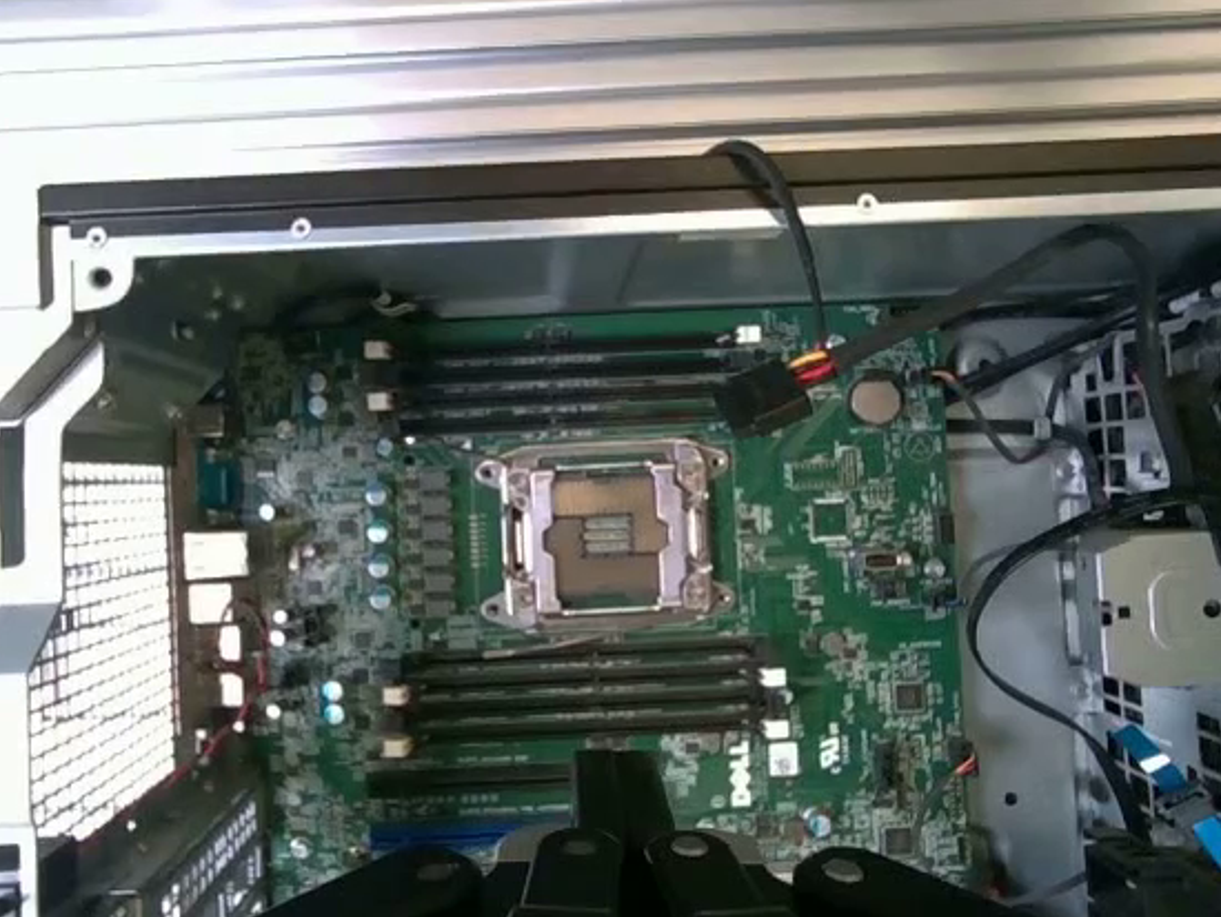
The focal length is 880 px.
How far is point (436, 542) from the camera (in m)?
0.357
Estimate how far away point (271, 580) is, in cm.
35.9
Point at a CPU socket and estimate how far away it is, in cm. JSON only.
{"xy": [602, 516], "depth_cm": 35.8}
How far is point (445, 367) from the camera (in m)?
0.360
